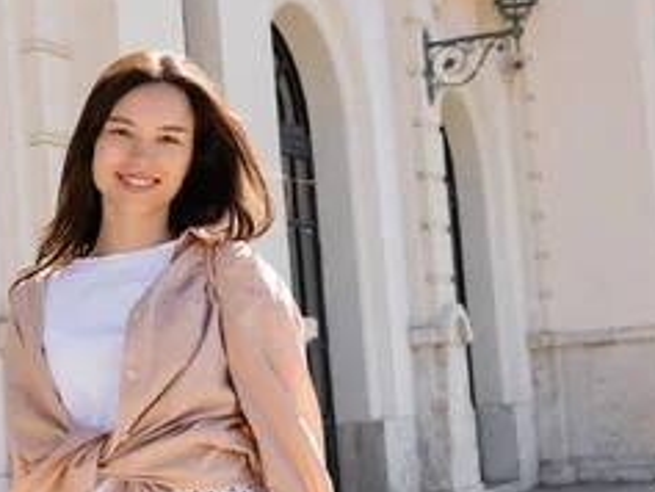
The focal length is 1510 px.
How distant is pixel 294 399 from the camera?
2.32 meters

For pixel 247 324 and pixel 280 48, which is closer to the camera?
pixel 247 324

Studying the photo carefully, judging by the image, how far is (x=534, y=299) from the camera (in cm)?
1679

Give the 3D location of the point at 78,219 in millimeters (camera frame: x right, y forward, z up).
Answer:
(-438, 2647, 47)

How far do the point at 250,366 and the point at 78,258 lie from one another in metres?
0.49

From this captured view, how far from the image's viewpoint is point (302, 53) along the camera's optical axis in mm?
12259

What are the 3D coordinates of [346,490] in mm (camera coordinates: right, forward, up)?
(155, 12145, -1963)

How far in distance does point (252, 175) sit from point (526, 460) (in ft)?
45.1

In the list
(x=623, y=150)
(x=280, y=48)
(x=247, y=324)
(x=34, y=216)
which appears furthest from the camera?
(x=623, y=150)

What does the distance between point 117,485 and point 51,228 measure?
0.57 metres

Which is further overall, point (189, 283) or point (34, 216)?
point (34, 216)

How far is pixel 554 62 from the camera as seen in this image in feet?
55.6

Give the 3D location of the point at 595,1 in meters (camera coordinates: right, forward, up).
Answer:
(2.87, 16.83, 2.63)

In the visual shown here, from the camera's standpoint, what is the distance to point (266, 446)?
2276 millimetres

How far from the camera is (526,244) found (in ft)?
55.1

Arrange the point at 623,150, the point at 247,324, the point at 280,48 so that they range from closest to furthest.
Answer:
the point at 247,324 → the point at 280,48 → the point at 623,150

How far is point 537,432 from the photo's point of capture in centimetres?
1658

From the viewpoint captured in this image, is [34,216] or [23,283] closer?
[23,283]

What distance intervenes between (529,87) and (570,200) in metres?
1.32

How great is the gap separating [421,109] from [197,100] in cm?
1090

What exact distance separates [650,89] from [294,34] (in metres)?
5.80

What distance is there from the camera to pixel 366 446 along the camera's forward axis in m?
12.1

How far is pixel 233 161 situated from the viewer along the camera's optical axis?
257 centimetres
